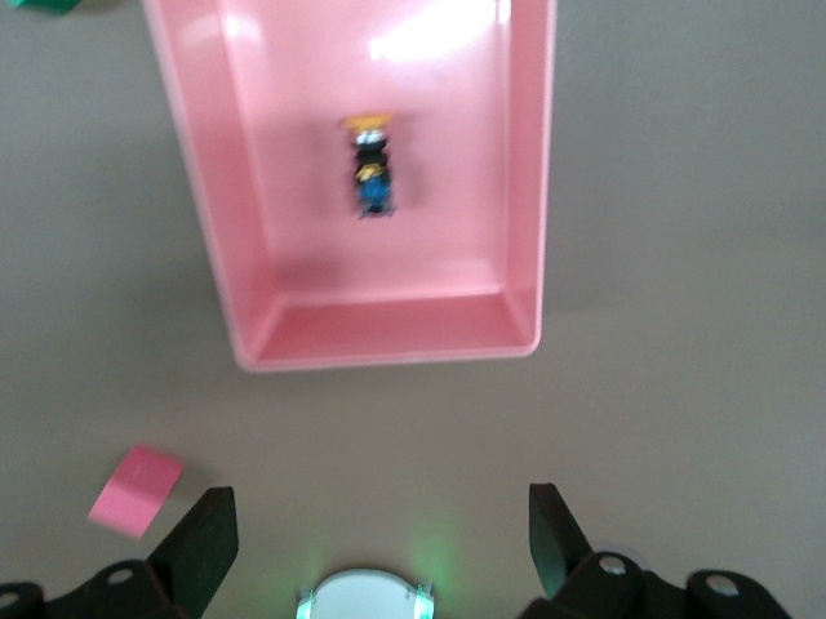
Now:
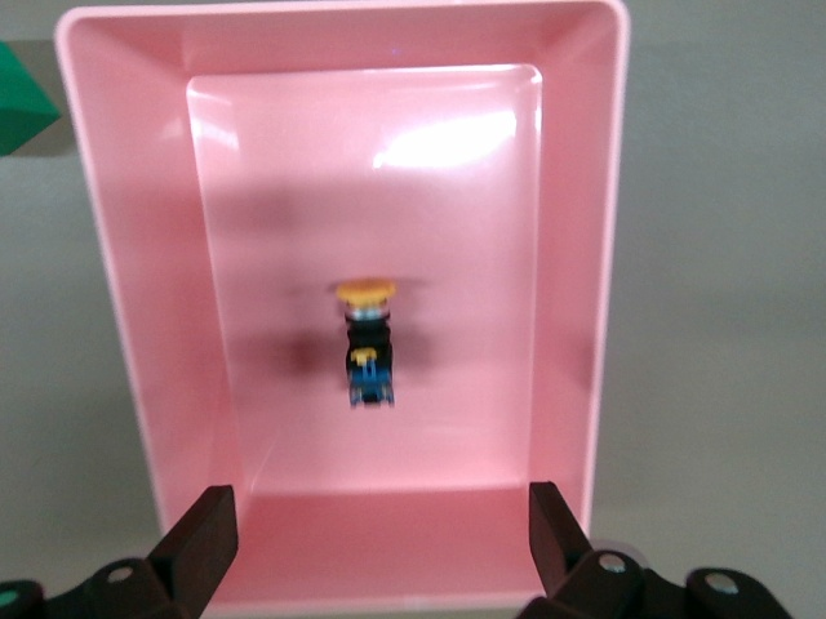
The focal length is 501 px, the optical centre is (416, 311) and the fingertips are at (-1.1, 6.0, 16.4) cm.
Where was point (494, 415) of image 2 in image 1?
[477, 236]
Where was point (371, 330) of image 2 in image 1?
[373, 151]
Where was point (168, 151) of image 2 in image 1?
out of view
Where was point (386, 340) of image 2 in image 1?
[385, 161]
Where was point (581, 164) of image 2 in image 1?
out of view
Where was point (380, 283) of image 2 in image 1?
[379, 115]
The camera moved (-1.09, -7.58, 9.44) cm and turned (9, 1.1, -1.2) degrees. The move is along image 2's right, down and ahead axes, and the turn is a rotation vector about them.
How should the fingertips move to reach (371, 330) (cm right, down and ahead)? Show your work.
Same point in image 1: (373, 151)
Lens distortion: small
Corrected for the turn = (373, 151) rotated by (-9, -1.1, 1.2) degrees = (367, 233)
Parallax in y = 233 − 330 = -97 px
Pixels from centre = 233 − 311 = -78 px
Depth = (focal length × move down − pixels from centre × move ahead) / parallax = (501 × (-7.58) − (-78) × 9.44) / (-97) = (-3797.58 − (-736.32)) / (-97) = -3061.26 / (-97) = 31.6 cm
Right of the camera = (x − centre x) × depth / focal length = (371 − 416) × 31.6 / 501 = -2.8 cm
Down from the camera = (y − centre y) × depth / focal length = (330 − 311) × 31.6 / 501 = 1.2 cm
Offset = (right, down, depth) − fingertips = (-2.8, 1.2, 31.6) − (-1.1, 6.0, 16.4) = (-1.7, -4.8, 15.2) cm
If I closed now, would that point be between the fingertips? no
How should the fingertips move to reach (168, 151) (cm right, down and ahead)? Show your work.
Same point in image 1: out of view, so can't triangulate
Estimated depth ≈ 28.5 cm
Right of the camera = (x − centre x) × depth / focal length = (168 − 416) × 28.5 / 501 = -14.1 cm
Down from the camera = (y − centre y) × depth / focal length = (151 − 311) × 28.5 / 501 = -9.1 cm
Offset = (right, down, depth) − fingertips = (-14.1, -9.1, 28.5) − (-1.1, 6.0, 16.4) = (-13.0, -15.1, 12.1) cm
If I closed now, would that point be between the fingertips? no
